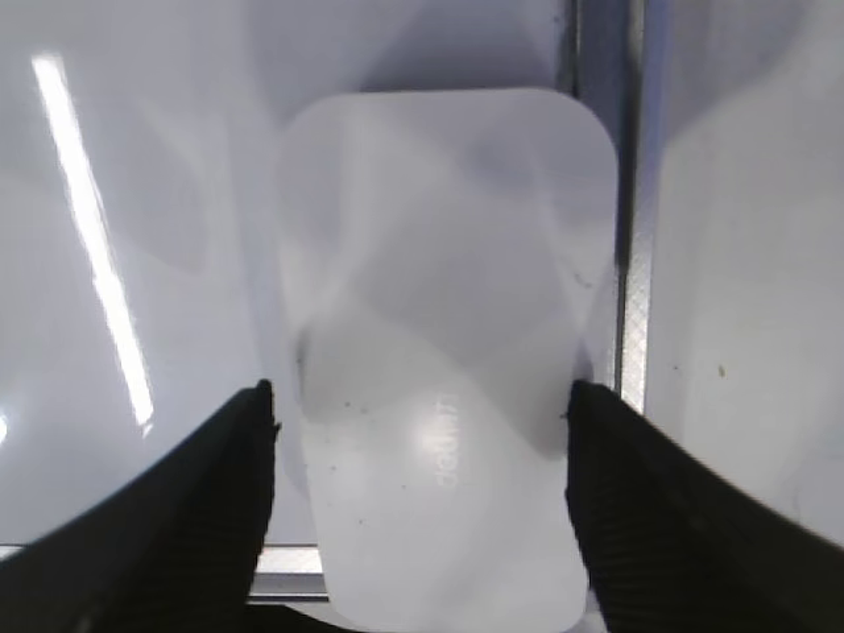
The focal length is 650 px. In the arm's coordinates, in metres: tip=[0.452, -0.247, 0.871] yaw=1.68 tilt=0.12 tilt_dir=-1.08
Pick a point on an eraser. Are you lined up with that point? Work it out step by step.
Eraser: pixel (449, 331)
Going straight down, the gripper lands at: (422, 399)
Error right in the image ≈ 0.005 m
Error up in the image ≈ 0.015 m
Image right, in the arm's axes = (cos(yaw), sin(yaw)) = (cos(1.68), sin(1.68)) = (-0.109, 0.994)
Image up, in the arm's axes = (-sin(yaw), cos(yaw)) = (-0.994, -0.109)
Move = error right × image right + error up × image up = 0.005 × (-0.109, 0.994) + 0.015 × (-0.994, -0.109) = (-0.015, 0.003) m
New position = tip + move = (0.452, -0.247) + (-0.015, 0.003) = (0.437, -0.244) m
Length of the move = √((-0.015)² + 0.003²) = 0.015 m
Lined up (within 0.02 m)? 0.015 < 0.02, so yes
